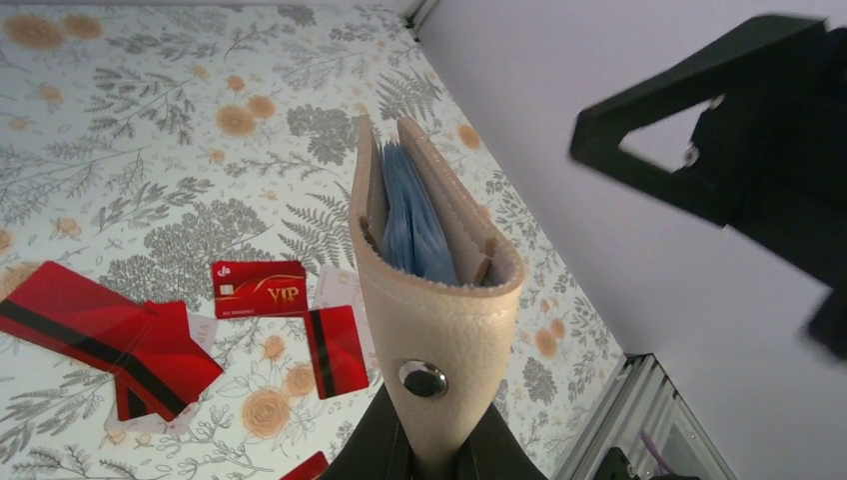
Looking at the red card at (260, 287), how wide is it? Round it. 5 centimeters
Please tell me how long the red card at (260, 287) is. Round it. 8 centimeters
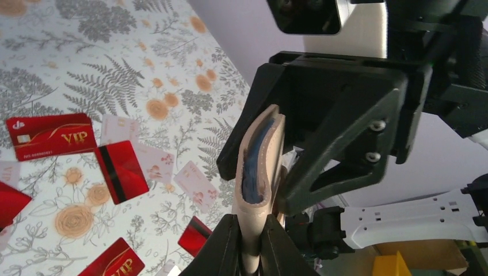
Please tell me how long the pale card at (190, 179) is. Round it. 9 centimeters
